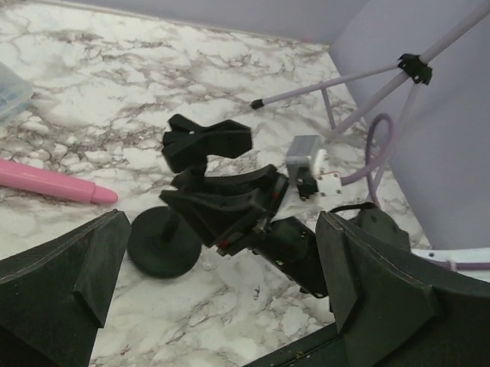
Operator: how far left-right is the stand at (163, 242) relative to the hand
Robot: Measured left/right from the fingertips, the stand at (163, 242) sits 10.2 centimeters to the left.
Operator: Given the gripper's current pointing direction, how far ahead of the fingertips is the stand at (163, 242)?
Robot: The approach-axis offset between the TCP and the stand at (163, 242) is 16.7 centimeters.
